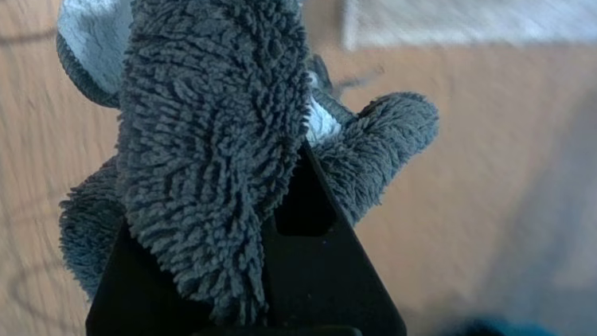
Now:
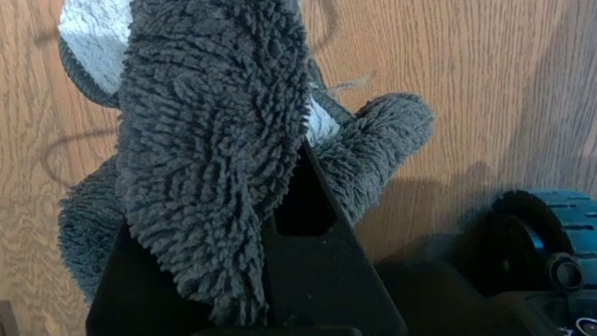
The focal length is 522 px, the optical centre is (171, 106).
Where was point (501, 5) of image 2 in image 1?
[486, 149]
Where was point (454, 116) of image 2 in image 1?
[431, 250]
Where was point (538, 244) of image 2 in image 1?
out of view
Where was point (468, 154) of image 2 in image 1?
[443, 284]
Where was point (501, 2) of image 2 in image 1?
[486, 147]
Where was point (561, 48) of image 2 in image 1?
[541, 190]
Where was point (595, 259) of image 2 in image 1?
out of view
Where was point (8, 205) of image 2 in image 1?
out of view
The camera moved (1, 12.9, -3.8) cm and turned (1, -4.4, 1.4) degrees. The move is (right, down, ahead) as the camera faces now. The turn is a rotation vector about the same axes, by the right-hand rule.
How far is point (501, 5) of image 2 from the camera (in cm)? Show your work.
In image 1: (486, 149)
Lens distortion: small
Corrected for the turn = (486, 149) rotated by (-1, 4.4, -1.4) degrees = (545, 152)
Parallax in y = 152 − 5 = 147 px
Pixels from centre = 152 − 106 = 46 px
Depth = (focal length × move down − pixels from centre × move ahead) / parallax = (522 × 12.9 − 46 × (-3.8)) / 147 = (6733.8 − (-174.8)) / 147 = 6908.6 / 147 = 47.0 cm
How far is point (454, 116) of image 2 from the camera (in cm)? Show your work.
In image 1: (431, 250)
Lens distortion: small
Corrected for the turn = (431, 250) rotated by (-1, 4.4, -1.4) degrees = (488, 259)
Parallax in y = 259 − 116 = 143 px
Pixels from centre = 259 − 106 = 153 px
Depth = (focal length × move down − pixels from centre × move ahead) / parallax = (522 × 12.9 − 153 × (-3.8)) / 143 = (6733.8 − (-581.4)) / 143 = 7315.2 / 143 = 51.2 cm
